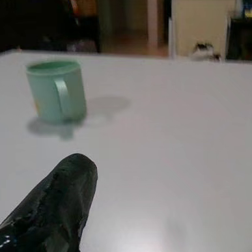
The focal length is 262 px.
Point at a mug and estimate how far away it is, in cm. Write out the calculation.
Pixel: (56, 90)
Edge pixels: (32, 95), (83, 87)
Size in the image = sqrt((83 - 32)^2 + (95 - 87)^2) = 52 px
Actual size: about 7.2 cm
Depth = focal length * actual size / size in the image = 262 * 7.2 / 52 = 36.3 cm
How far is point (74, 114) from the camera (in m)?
0.386
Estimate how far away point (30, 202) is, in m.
0.065
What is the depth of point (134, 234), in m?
0.217
